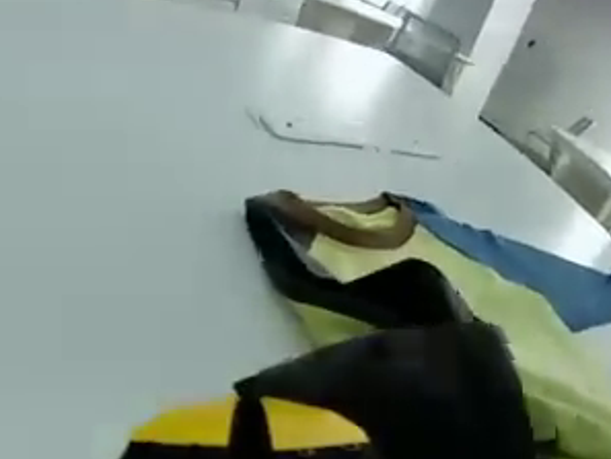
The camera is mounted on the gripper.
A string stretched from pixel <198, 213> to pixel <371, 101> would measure 0.485 m.
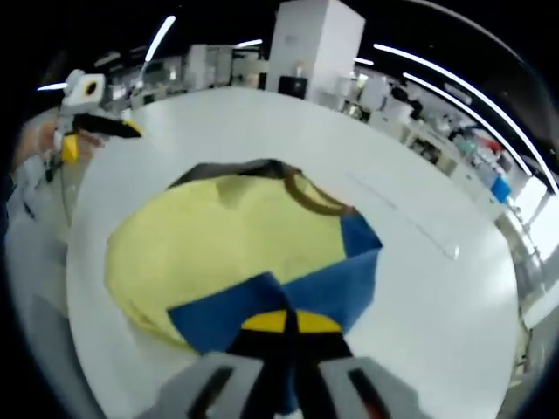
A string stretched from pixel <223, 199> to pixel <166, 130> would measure 0.461 m.
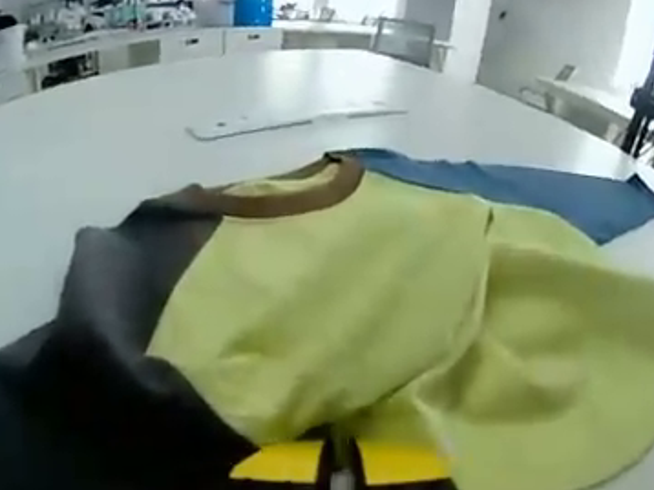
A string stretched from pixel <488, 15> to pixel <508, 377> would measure 5.650 m.
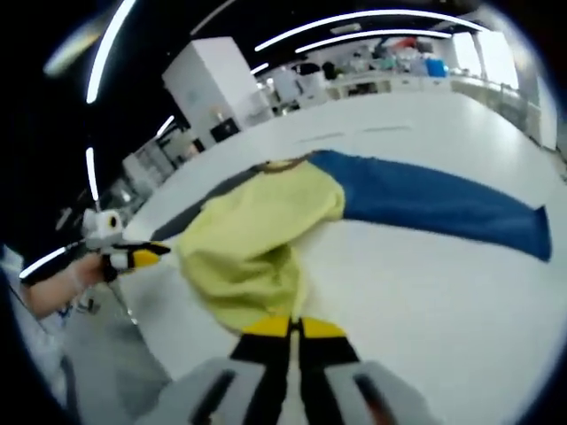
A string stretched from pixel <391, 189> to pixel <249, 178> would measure 0.318 m.
